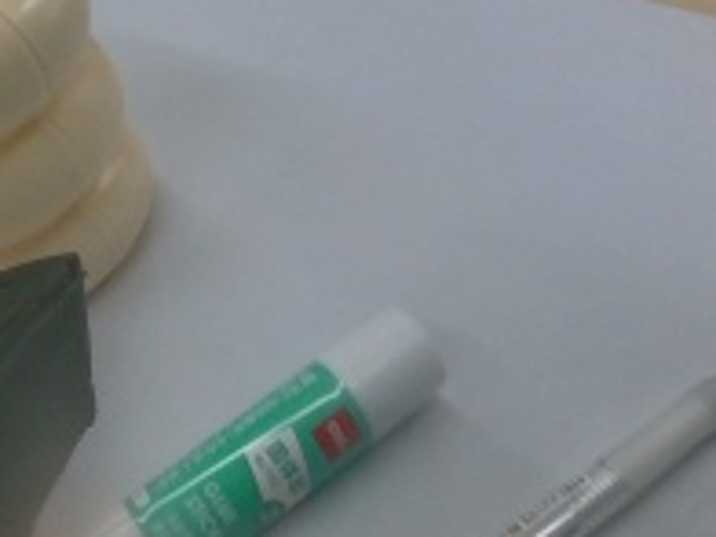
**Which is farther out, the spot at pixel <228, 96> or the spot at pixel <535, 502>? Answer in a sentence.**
Between the spot at pixel <228, 96> and the spot at pixel <535, 502>, the object deeper in the scene is the spot at pixel <228, 96>.

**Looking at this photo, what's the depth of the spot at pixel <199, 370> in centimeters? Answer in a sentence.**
The z-distance from the camera to the spot at pixel <199, 370> is 23.0 cm.

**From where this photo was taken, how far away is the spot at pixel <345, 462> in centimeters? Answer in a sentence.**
Relative to the camera, the spot at pixel <345, 462> sits at a depth of 19.4 cm.

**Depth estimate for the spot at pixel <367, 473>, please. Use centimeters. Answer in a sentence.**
The spot at pixel <367, 473> lies at roughly 20.4 cm from the camera.

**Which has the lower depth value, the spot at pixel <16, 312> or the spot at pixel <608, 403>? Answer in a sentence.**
Between the spot at pixel <16, 312> and the spot at pixel <608, 403>, the lens is nearest to the spot at pixel <16, 312>.

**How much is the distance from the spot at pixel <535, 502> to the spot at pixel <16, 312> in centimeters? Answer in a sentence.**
The segment joining the spot at pixel <535, 502> and the spot at pixel <16, 312> has a length of 14.7 cm.

